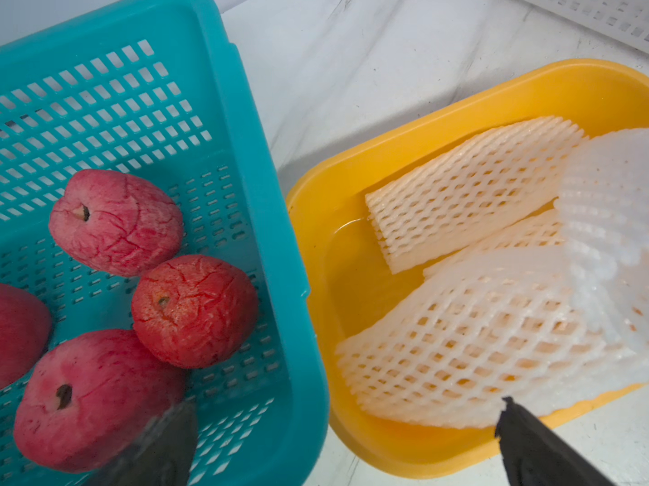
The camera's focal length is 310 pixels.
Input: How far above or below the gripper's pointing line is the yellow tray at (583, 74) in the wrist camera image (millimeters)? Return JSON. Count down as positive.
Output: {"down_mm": -93}
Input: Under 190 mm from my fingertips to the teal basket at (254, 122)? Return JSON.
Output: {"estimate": true}
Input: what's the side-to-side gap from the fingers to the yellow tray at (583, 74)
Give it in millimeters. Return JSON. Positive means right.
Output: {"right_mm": 145}
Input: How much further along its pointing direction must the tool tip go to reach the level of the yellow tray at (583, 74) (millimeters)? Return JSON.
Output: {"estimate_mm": 154}
